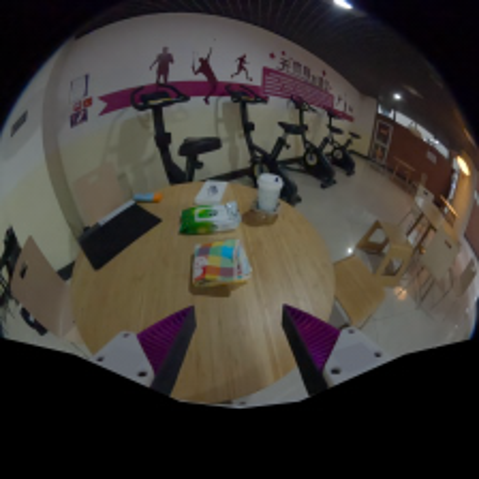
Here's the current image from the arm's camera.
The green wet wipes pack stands 0.047 m high.
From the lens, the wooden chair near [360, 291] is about 0.853 m away.
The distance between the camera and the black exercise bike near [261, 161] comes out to 2.070 m.
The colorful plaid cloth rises 0.057 m from the table.
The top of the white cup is 0.156 m above the table.
